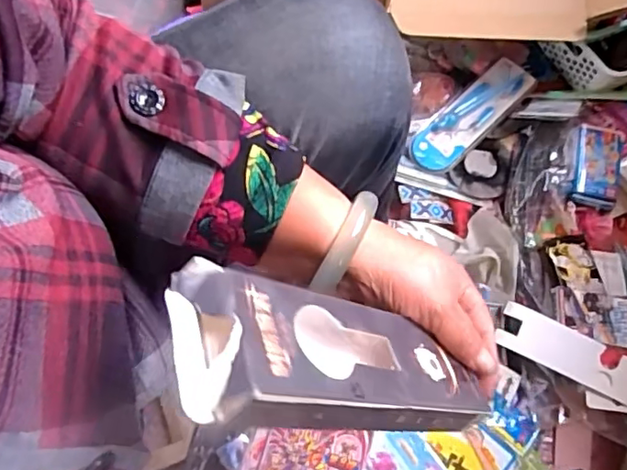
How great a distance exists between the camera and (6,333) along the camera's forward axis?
0.22 meters

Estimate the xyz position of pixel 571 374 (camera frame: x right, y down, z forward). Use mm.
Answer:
(301, 162, 675)

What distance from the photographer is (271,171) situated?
12.92 inches

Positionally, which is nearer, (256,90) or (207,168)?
(207,168)

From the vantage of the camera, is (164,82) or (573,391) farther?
(573,391)

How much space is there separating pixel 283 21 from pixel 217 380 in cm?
23.3

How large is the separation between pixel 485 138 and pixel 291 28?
1.705ft

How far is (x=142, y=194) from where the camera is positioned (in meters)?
0.33

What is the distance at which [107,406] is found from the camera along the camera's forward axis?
28.0 cm

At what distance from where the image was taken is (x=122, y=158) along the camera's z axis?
321mm

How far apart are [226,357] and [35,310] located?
0.259 feet

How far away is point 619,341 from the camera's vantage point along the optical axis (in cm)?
70.3

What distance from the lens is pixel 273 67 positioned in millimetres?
359

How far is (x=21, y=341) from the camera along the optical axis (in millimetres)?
226

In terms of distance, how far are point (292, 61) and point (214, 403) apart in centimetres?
21.7

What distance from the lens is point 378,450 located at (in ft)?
2.14

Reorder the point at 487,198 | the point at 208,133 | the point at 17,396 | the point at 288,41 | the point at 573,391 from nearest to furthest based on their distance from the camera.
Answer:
1. the point at 17,396
2. the point at 208,133
3. the point at 288,41
4. the point at 573,391
5. the point at 487,198

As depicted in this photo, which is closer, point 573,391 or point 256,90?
point 256,90

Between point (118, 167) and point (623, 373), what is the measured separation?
630 mm

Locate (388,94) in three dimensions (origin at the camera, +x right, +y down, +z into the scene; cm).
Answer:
(5.0, -9.3, 38.0)

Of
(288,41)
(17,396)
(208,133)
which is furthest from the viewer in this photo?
(288,41)

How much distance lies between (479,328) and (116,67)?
0.856 feet

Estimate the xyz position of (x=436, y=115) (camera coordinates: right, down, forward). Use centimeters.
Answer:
(17.6, -17.1, 82.3)
